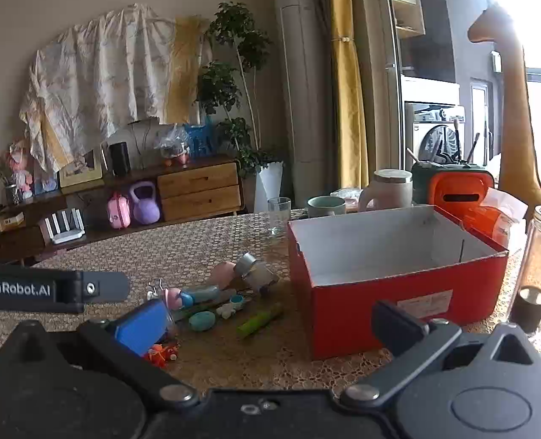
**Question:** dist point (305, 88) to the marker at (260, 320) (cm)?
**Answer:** Around 170.9 cm.

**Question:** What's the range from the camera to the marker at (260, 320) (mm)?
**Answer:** It's about 418 mm away.

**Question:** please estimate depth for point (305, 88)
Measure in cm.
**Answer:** Its depth is about 182.4 cm.

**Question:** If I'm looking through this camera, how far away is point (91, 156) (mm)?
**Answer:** I'd estimate 1833 mm.

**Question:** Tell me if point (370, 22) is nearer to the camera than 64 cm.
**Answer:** no

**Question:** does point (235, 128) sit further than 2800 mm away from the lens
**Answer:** no

